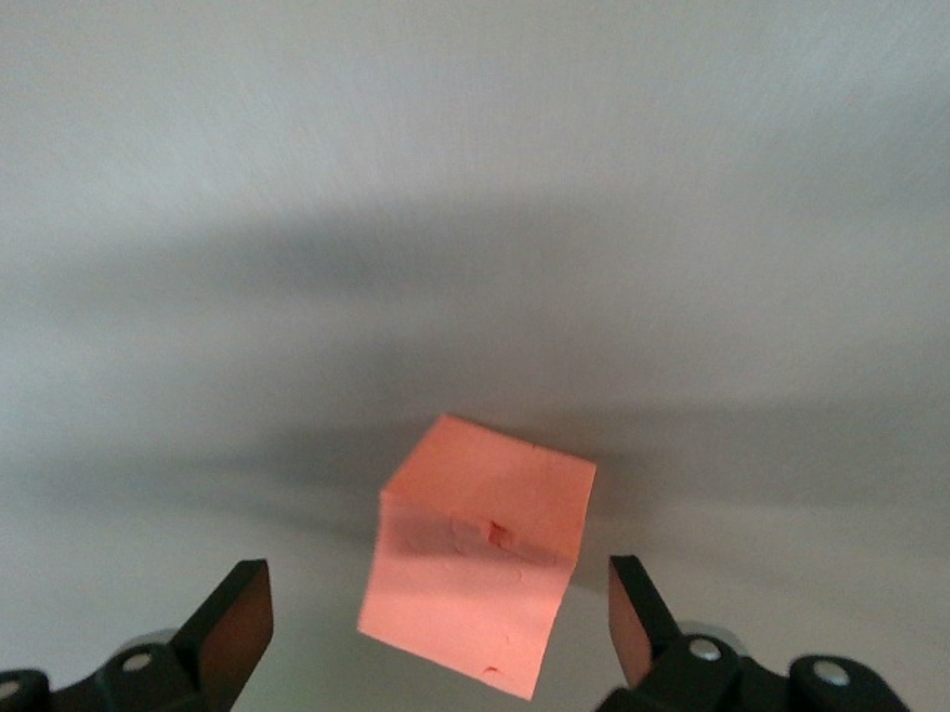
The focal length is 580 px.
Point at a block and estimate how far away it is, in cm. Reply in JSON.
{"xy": [483, 511], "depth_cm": 18.0}
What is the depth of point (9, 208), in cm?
25.6
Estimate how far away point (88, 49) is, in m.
0.220
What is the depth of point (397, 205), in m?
0.209
